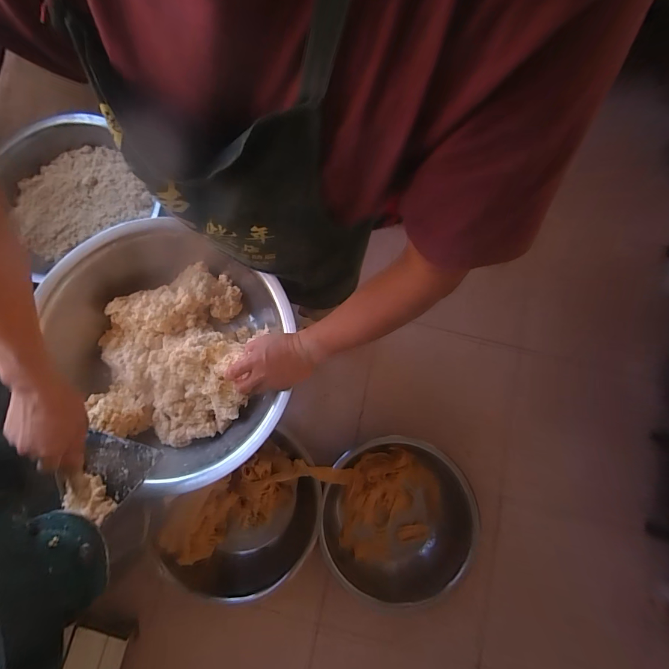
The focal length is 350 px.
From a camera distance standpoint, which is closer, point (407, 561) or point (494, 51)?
point (494, 51)

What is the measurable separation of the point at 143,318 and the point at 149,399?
156 mm

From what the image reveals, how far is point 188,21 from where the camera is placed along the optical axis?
187mm

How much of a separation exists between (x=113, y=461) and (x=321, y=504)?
805mm

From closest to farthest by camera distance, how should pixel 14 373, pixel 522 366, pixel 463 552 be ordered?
1. pixel 14 373
2. pixel 463 552
3. pixel 522 366

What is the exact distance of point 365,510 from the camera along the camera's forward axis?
1.30 meters

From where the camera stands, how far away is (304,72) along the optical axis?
0.22 meters

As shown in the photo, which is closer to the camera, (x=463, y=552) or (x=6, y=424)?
(x=6, y=424)

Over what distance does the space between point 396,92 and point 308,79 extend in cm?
5.5

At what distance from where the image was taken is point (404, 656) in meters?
1.28

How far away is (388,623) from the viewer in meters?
1.32

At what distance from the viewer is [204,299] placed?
651 millimetres

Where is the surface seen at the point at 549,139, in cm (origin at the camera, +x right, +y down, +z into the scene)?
(13.3, -12.2, 23.2)

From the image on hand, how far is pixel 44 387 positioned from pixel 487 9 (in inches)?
20.19

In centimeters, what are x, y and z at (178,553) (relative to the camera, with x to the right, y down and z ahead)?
(-51.9, 72.2, 111.2)

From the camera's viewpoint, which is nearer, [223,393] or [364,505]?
[223,393]

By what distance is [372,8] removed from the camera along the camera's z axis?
0.18m

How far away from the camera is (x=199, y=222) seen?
39.0 cm

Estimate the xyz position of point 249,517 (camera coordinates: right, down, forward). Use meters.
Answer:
(-0.316, 0.662, 1.241)

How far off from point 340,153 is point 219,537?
133.1cm

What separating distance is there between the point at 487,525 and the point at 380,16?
1.55 meters

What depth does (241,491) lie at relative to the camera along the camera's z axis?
1188 mm

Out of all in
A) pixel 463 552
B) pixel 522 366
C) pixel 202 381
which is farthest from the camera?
pixel 522 366
